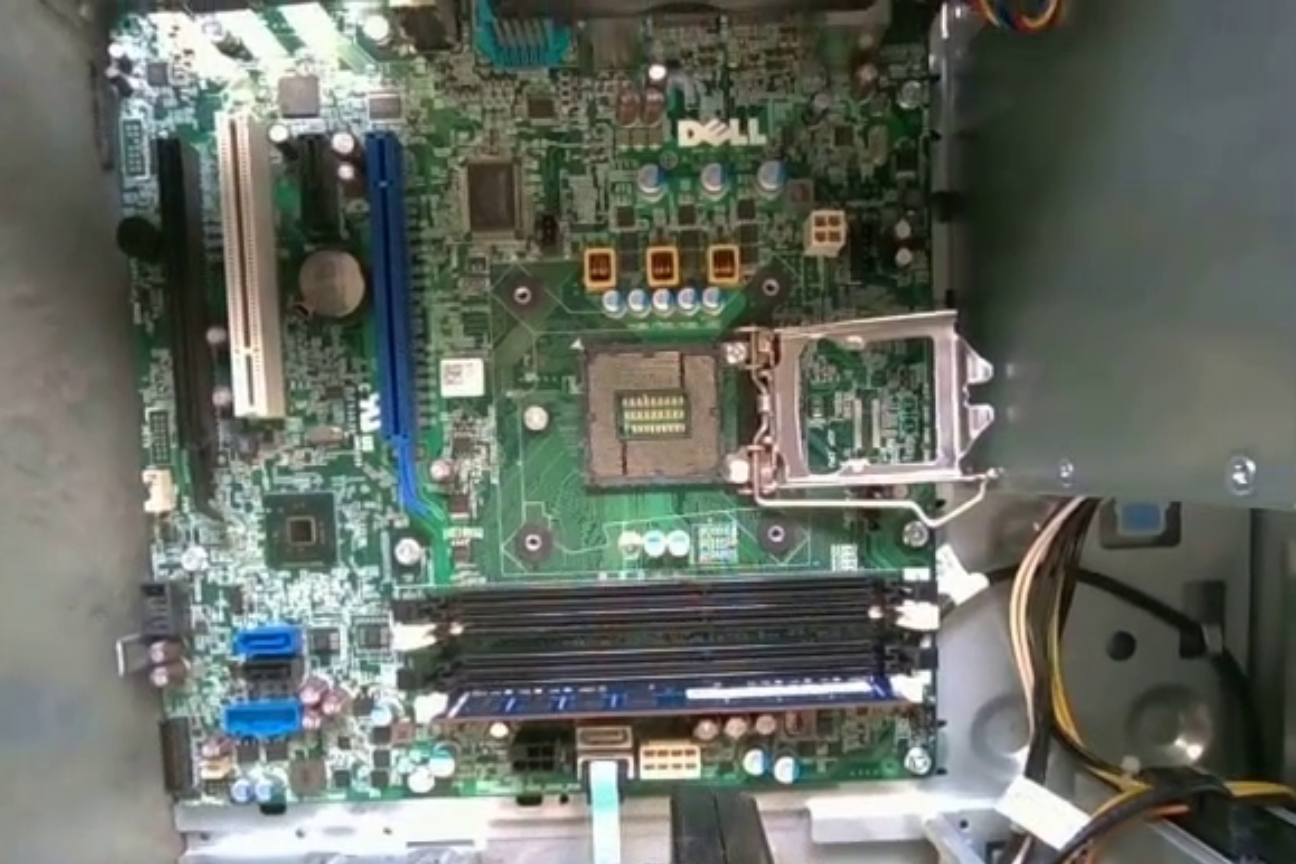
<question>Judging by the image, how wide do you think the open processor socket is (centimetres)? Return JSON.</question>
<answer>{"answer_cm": 4.0}</answer>
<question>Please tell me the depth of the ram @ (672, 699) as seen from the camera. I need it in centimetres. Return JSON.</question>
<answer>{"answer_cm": 25.7}</answer>
